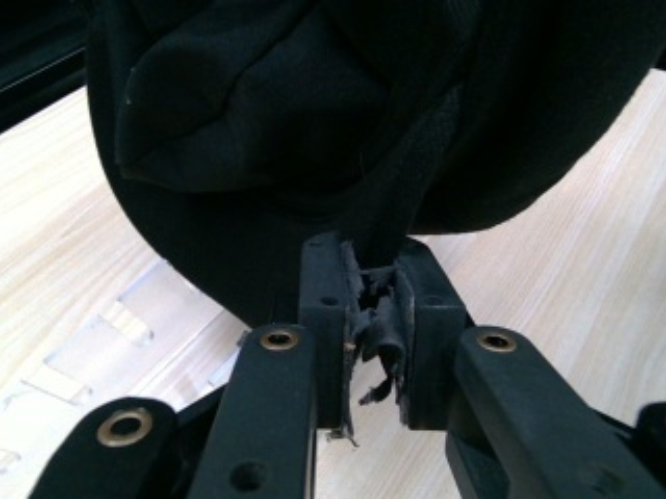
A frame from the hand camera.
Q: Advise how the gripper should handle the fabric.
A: Pinch a fold firmly and lift it slowly so it doesn't slip or snag.
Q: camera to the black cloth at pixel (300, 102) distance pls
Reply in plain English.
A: The picture puts the black cloth at pixel (300, 102) at a depth of 12.9 cm.
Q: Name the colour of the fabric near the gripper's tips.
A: black
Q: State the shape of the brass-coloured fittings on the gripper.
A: round, ring-shaped
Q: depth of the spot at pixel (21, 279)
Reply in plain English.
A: The distance between the lens and the spot at pixel (21, 279) is 30.6 cm.
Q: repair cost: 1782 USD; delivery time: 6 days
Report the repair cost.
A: 1782 USD
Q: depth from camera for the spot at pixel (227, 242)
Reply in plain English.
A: Measured from the camera, the spot at pixel (227, 242) is 18.3 cm away.
